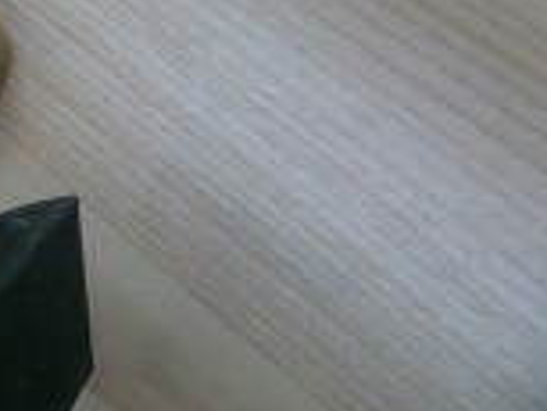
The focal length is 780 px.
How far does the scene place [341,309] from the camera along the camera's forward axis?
0.11 m

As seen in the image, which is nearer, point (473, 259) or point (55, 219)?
point (55, 219)

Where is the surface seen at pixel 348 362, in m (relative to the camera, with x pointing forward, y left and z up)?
(0.109, -0.011, -0.022)

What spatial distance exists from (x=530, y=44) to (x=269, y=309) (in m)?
0.06

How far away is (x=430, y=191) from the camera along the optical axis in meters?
0.12

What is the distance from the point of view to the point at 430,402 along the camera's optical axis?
106 millimetres

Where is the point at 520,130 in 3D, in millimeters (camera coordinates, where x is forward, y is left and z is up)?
(116, -37, 11)

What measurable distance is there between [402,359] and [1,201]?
2.56 inches

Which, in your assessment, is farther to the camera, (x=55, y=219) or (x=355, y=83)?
(x=355, y=83)

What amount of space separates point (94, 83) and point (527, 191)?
0.227 ft

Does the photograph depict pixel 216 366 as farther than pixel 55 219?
Yes

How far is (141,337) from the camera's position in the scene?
0.11m

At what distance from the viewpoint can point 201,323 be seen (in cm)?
11.3

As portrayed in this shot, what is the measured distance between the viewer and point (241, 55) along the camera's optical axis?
0.12 meters

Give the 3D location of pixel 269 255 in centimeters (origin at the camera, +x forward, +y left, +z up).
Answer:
(11.5, 0.0, -0.7)

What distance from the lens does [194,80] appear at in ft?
0.41

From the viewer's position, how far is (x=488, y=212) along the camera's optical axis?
113 mm

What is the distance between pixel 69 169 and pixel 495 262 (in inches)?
2.59

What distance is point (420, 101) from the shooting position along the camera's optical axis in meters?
0.12

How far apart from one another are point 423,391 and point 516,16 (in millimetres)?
60

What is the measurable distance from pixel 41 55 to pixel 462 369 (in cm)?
8.2
